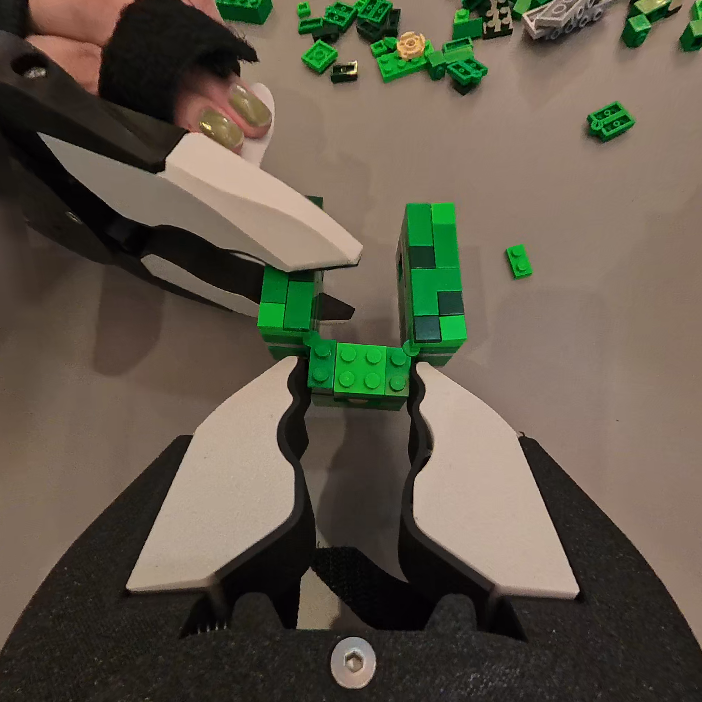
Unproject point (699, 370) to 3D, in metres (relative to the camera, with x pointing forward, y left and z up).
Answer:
(0.165, -0.150, -0.009)

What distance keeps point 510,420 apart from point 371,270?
101mm

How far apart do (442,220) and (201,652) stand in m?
0.127

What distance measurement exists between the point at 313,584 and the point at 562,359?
15.1 cm

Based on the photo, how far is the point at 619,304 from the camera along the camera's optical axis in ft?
0.593

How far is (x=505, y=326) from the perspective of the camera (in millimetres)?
186

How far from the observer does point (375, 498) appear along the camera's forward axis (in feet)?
0.553

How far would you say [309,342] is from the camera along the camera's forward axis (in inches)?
4.91

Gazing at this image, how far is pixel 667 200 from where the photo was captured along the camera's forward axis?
19.4 centimetres

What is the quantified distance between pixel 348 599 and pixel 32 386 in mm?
205

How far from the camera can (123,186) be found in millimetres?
120

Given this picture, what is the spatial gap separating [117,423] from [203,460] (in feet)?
0.492

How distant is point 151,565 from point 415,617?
0.130m

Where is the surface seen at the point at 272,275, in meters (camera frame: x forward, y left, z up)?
(0.126, 0.024, 0.022)

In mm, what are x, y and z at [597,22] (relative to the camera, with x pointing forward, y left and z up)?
(236, -137, 179)

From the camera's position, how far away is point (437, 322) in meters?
0.119

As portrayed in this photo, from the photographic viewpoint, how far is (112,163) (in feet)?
0.368

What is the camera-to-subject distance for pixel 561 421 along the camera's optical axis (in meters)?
0.167
